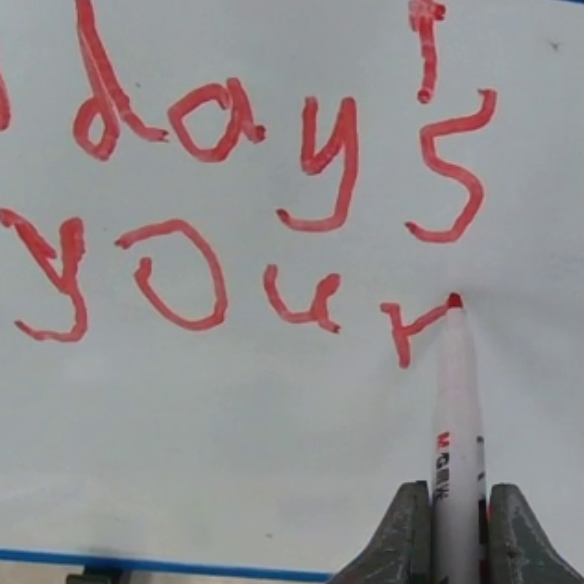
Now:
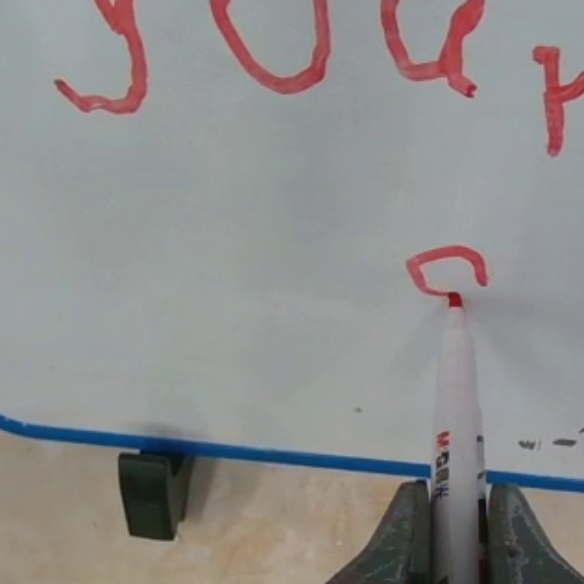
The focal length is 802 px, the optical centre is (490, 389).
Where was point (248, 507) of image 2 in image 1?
out of view
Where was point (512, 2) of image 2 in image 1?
[361, 278]
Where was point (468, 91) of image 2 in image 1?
[334, 329]
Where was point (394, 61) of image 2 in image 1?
[276, 312]
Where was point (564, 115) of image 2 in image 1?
[409, 343]
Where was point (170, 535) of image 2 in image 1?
out of view
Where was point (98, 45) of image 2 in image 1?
[49, 300]
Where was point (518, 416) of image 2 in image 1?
hidden
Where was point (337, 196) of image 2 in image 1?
[240, 394]
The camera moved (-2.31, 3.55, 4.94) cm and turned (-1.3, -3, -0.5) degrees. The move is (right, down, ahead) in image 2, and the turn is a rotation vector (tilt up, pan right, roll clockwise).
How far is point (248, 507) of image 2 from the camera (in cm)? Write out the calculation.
Match in image 1: out of view, so can't triangulate
Depth ≈ 25.1 cm
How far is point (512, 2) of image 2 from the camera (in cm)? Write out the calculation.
Match in image 1: (361, 278)
Lens distortion: small
Corrected for the turn = (361, 278) rotated by (1.3, 3, 0.5) degrees = (404, 259)
Parallax in y = 259 − 2 = 257 px
Pixels from centre = 259 − 389 = -130 px
Depth = (focal length × move down − pixels from centre × move ahead) / parallax = (802 × 3.55 − (-130) × 4.94) / 257 = (2847.1 − (-642.2)) / 257 = 3489.3 / 257 = 13.6 cm
